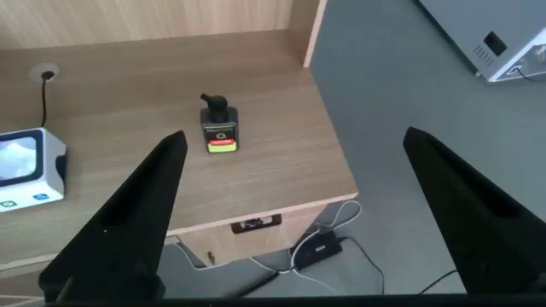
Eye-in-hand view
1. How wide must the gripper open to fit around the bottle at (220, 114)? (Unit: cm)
Something like 6.0cm.
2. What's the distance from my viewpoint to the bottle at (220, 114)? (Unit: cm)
Approximately 45.1cm.
